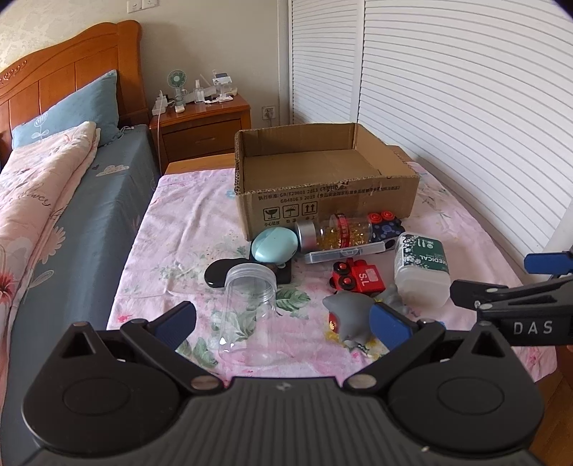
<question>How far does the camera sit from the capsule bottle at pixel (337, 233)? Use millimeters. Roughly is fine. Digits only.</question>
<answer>314</answer>
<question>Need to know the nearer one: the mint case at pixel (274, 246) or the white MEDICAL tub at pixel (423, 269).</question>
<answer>white MEDICAL tub</answer>
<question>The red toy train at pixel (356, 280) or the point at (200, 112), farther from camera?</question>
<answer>point at (200, 112)</answer>
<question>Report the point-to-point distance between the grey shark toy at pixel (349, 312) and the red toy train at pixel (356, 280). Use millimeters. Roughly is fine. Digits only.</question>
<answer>52</answer>
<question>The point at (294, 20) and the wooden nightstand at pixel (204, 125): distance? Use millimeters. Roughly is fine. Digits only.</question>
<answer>803</answer>
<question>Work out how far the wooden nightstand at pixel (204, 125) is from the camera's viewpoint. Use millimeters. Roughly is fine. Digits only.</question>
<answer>1100</answer>
